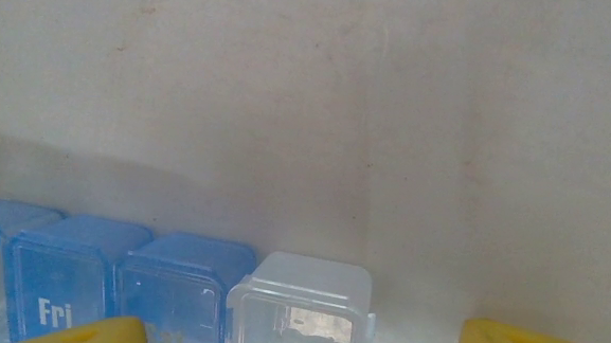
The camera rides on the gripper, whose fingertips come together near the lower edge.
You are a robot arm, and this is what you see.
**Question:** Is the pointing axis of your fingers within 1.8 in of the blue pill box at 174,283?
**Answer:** yes

